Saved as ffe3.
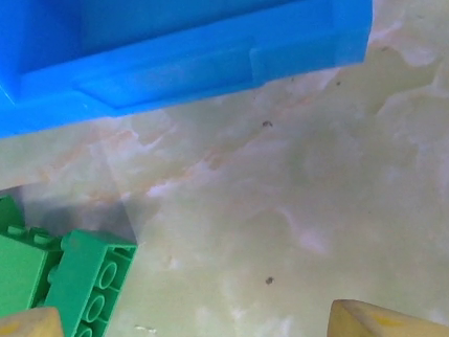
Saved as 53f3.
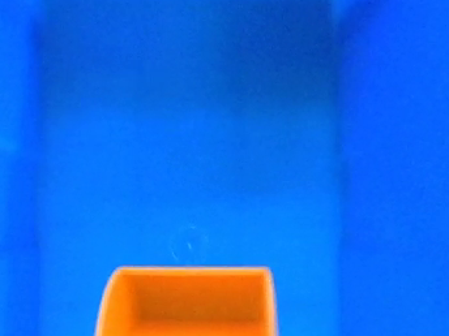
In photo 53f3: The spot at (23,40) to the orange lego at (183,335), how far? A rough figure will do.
5 inches
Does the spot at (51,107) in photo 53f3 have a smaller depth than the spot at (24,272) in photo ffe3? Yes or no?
no
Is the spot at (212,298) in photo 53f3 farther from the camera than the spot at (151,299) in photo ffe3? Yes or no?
no
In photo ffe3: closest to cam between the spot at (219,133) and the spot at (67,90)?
the spot at (67,90)
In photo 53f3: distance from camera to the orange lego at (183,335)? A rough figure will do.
4 inches
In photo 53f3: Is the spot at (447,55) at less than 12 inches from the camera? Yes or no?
yes
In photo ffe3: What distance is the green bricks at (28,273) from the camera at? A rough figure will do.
7 inches
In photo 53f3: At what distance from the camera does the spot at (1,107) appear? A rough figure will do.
7 inches
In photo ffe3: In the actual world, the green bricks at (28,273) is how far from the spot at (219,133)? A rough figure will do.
4 inches
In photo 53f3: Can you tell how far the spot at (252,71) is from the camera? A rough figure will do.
9 inches
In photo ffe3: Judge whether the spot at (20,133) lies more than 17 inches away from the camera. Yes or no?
no
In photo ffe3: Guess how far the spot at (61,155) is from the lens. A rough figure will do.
9 inches
